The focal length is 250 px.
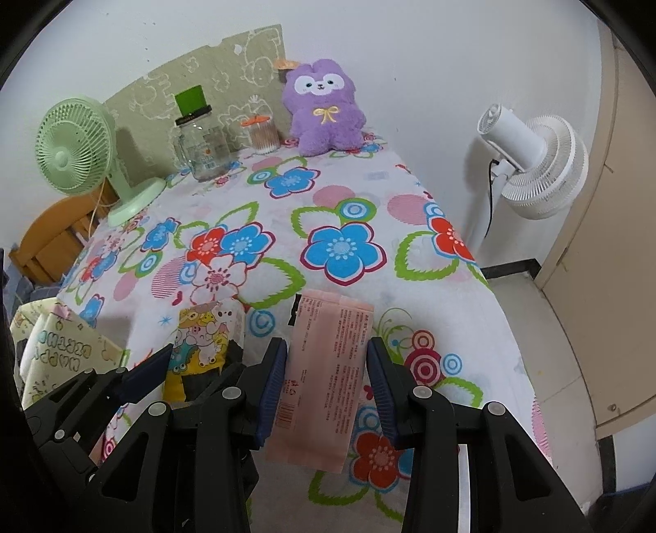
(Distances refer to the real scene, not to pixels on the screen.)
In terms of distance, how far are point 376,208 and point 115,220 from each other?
0.55 meters

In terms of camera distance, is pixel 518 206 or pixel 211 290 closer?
pixel 211 290

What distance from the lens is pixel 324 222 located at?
10.95 inches

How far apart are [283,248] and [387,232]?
4.30 inches

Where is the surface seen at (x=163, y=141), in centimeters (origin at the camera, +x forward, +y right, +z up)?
(45.8, -40.1, 34.5)

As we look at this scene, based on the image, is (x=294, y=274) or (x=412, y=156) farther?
(x=412, y=156)

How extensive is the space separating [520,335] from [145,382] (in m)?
1.22

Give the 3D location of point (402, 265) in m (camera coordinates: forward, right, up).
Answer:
(0.223, 0.069, 0.014)

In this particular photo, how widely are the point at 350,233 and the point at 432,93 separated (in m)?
0.49

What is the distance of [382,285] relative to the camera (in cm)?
21.2

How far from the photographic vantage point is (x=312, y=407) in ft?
0.36

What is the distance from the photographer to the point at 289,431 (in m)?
0.10

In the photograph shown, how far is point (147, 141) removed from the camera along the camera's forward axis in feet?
1.46

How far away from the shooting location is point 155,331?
21.2 centimetres

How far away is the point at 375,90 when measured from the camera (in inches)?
17.40

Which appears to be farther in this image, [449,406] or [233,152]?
[233,152]

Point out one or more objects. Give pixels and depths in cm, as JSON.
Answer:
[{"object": "floral table", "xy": [335, 197], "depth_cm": 31.0}]

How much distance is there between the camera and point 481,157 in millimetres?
569
